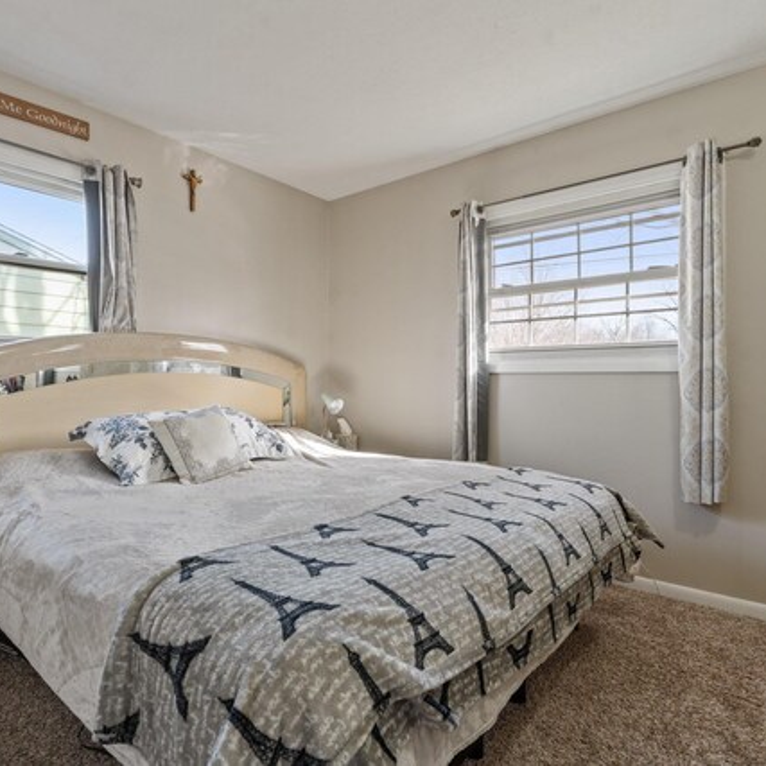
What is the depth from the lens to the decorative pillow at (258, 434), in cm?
282.0
